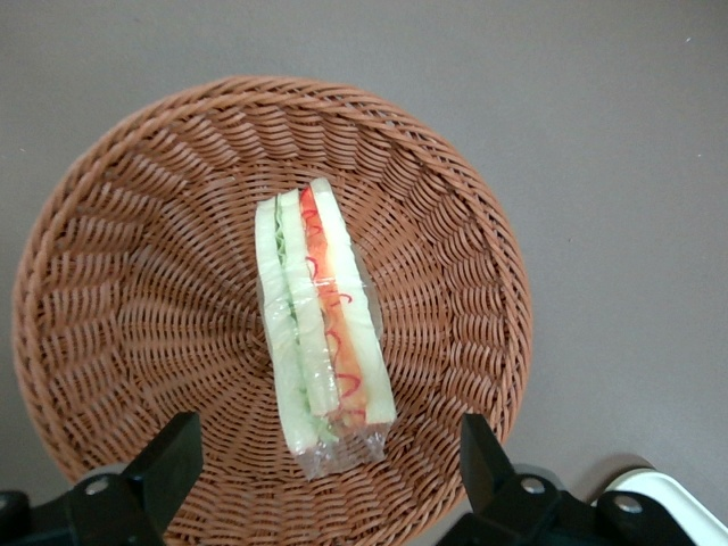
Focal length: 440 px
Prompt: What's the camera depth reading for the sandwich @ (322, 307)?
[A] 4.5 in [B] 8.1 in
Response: B

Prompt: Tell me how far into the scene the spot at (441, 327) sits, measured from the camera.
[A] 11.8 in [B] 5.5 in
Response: A

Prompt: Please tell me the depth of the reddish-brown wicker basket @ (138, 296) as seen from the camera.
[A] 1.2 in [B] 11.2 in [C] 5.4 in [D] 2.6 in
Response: B

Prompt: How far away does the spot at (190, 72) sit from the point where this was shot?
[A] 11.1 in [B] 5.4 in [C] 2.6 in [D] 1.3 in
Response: A

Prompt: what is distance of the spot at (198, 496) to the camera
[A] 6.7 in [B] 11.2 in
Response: B

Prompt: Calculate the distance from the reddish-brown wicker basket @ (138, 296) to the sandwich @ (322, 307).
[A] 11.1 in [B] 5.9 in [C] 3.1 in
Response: B

